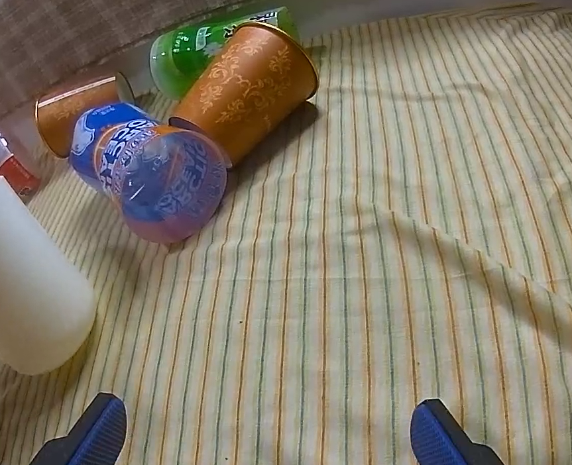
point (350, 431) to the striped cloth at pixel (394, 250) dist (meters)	0.088
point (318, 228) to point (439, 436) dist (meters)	0.140
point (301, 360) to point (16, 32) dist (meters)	0.426
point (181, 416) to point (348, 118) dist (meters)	0.210
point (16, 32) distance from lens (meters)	0.324
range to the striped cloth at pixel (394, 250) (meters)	0.192
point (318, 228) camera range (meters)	0.214
